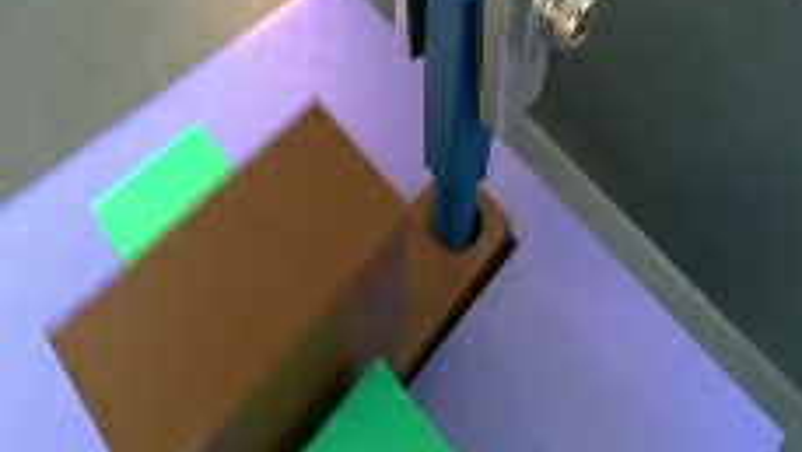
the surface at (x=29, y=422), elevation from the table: 0.054m
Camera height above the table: 0.227m
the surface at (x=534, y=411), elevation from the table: 0.054m
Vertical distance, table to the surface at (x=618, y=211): 0.000m
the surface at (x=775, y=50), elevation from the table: 0.085m
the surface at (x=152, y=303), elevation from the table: 0.134m
